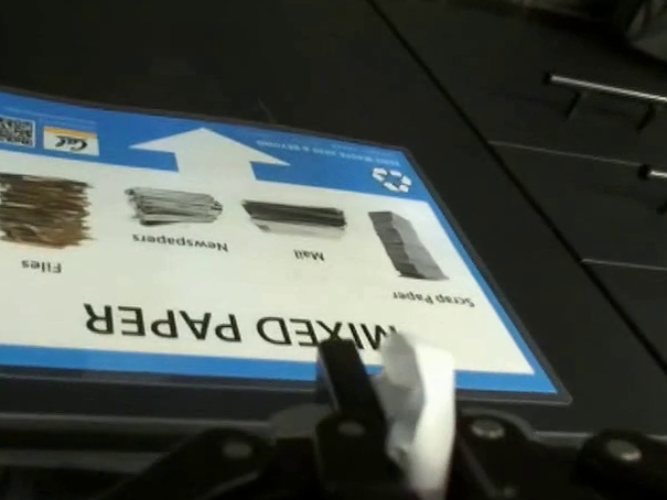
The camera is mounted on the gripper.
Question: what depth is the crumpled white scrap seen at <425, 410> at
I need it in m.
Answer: Around 0.142 metres.

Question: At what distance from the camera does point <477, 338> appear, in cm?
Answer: Around 40.6 centimetres.

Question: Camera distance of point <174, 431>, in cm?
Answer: Around 30.1 centimetres.

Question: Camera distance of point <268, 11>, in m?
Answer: Around 0.699 metres.

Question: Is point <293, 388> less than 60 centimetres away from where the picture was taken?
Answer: Yep.

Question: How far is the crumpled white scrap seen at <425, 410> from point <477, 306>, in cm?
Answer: Around 29.3 centimetres.

